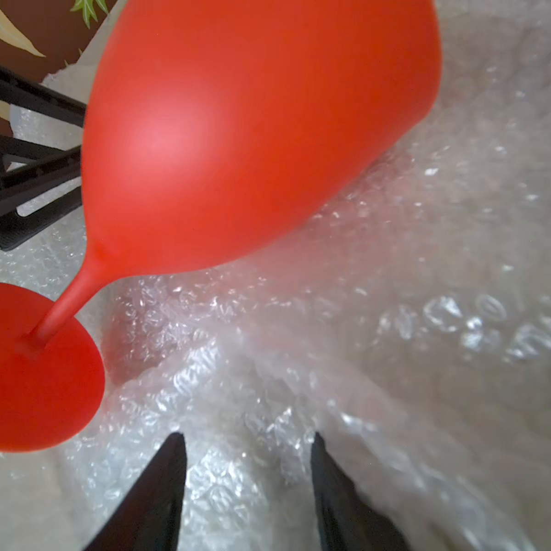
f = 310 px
<question>For the fingers to point straight at the bubble wrap sheet at [532, 201], how much horizontal and vertical travel is needed (centimeters)? Round it. Use a full sentence.</question>
<answer>To face the bubble wrap sheet at [532, 201] head-on, the hand should translate 8 centimetres to the right and 7 centimetres up.</answer>
<question>The bubble wrap sheet at [532, 201]: still ahead of the fingertips after they advance 1.5 centimetres in the direction they face? (Y/N)</question>
<answer>Y.</answer>
